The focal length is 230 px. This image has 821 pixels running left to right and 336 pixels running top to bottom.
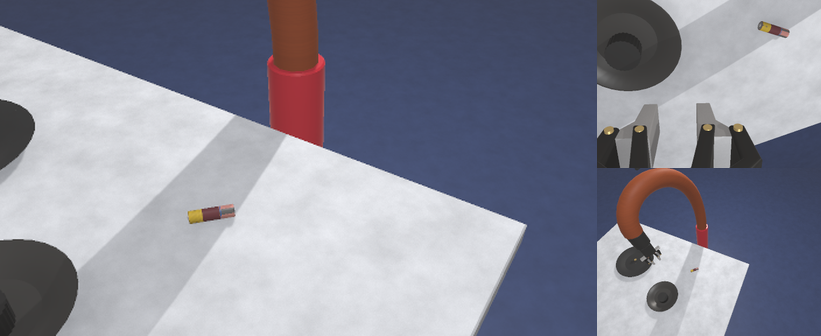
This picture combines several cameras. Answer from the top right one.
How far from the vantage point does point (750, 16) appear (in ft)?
1.18

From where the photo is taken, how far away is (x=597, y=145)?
106 millimetres

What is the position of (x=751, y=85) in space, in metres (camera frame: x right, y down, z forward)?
(0.080, 0.001, 0.450)

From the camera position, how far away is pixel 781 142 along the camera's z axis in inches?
72.02

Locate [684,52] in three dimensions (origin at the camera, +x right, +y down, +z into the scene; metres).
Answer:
(-0.040, -0.052, 0.379)

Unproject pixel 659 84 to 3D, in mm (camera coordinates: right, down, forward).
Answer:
(-88, 1, 413)

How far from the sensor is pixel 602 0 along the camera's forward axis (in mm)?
286

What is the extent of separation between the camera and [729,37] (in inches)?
14.79

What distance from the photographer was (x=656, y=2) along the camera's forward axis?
319mm

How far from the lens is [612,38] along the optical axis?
1.074ft

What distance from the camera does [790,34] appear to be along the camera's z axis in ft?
1.28

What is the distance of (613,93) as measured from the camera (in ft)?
1.34

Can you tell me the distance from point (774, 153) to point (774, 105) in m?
1.54
